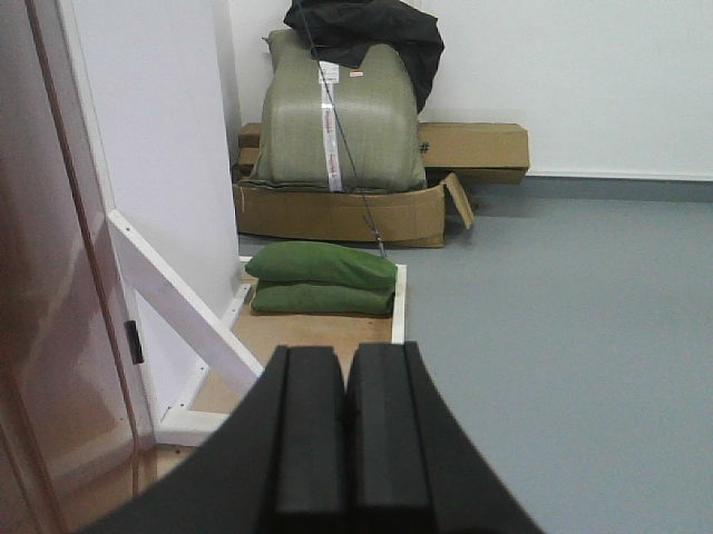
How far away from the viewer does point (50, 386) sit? 0.669 m
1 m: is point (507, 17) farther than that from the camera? Yes
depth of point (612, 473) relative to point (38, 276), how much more 0.522 m
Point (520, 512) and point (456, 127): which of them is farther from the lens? Point (456, 127)
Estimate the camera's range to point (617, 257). 2.038 m
